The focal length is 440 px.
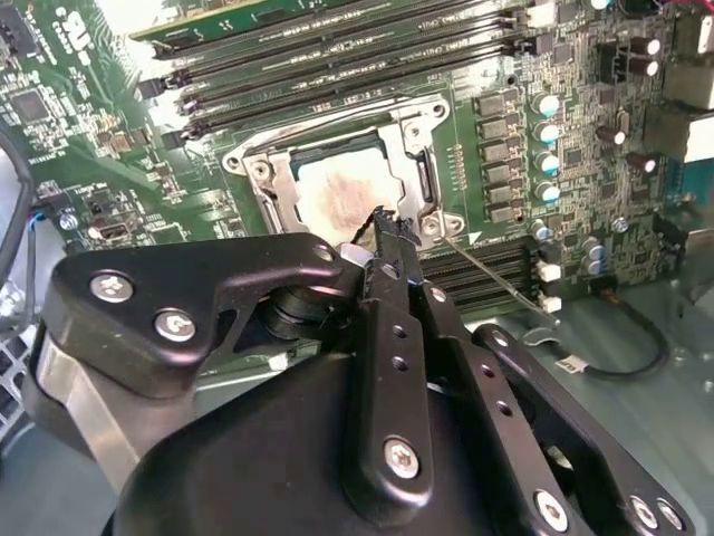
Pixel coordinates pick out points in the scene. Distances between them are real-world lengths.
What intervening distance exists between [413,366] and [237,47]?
0.490ft

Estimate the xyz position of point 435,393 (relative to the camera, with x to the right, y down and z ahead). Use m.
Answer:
(0.017, 0.026, 0.091)

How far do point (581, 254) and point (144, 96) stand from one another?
8.68 inches

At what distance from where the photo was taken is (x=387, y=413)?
0.069 m

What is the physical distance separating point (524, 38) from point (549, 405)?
139mm

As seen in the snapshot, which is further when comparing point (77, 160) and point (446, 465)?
point (77, 160)

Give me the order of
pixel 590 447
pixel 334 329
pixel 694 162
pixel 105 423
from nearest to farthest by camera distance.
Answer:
pixel 105 423
pixel 590 447
pixel 334 329
pixel 694 162

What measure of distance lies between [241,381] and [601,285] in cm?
20.8

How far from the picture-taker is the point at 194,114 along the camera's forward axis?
18.6 centimetres

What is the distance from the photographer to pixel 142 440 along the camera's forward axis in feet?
0.204

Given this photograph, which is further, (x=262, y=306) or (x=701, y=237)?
(x=701, y=237)

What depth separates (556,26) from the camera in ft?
0.576

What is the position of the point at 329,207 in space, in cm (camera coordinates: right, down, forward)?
(-1.2, -2.7, 20.3)

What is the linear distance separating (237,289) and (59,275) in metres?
0.030

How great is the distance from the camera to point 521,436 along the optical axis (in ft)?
0.256

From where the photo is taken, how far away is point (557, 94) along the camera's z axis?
18.9 cm

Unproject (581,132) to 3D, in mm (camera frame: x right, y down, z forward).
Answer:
(102, -60, 197)

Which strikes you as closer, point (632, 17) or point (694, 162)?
point (632, 17)

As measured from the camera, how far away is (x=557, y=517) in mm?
64

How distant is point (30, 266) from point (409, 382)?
0.180m

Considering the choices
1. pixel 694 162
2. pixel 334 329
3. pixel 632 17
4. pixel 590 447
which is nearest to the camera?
pixel 590 447

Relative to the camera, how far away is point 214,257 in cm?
8.9

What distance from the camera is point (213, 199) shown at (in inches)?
8.20
